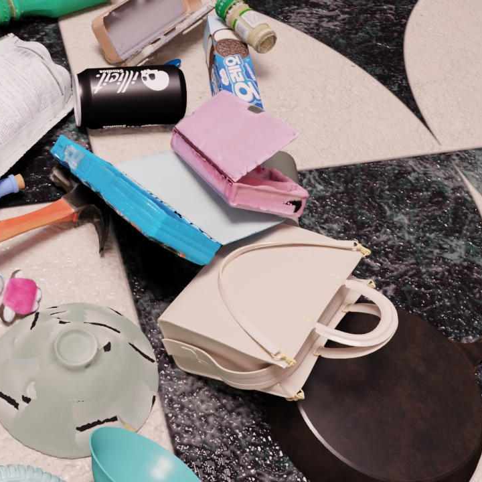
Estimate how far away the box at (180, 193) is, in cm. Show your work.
Endpoints: (60, 136), (236, 241)
True size ≈ 23.3 cm
Size in pixels = √((236 − 60)² + (241 − 136)²) = 205 px
Focal length ≈ 610 px
Distance from the camera = focal length × true size / size in pixels = 610 × 23.3 / 205 = 69.3 cm
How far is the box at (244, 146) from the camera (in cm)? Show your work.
Endpoints: (175, 124), (306, 203)
True size ≈ 17.6 cm
Size in pixels = √((306 − 175)² + (203 − 124)²) = 153 px
Distance from the camera = focal length × true size / size in pixels = 610 × 17.6 / 153 = 70.2 cm
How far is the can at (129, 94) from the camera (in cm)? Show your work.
Endpoints: (75, 101), (186, 91)
True size ≈ 15.1 cm
Size in pixels = √((186 − 75)² + (101 − 91)²) = 111 px
Distance from the camera = focal length × true size / size in pixels = 610 × 15.1 / 111 = 83.0 cm
